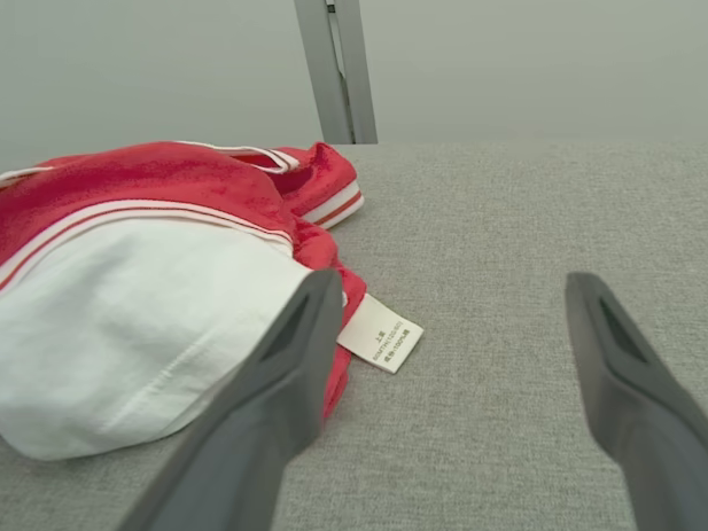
### How far into the scene is pixel (x=423, y=119), counting from the camera?
74.8 cm

### How far into the scene is pixel (x=623, y=33), counting from the camera?
63.0 cm

### How far into the scene is the label @ (x=379, y=333), counting from the camera?
25.9 cm

### How far into the scene is the garment @ (x=101, y=290), counting from the camera?
23.0 cm

### How far into the scene is pixel (x=279, y=99), counting from the camera?
77.3 cm

### How far into the scene is pixel (x=226, y=5), counting from the camera?
71.5 cm

### Could you estimate how far pixel (x=93, y=273) is from the camera?
23.0 cm

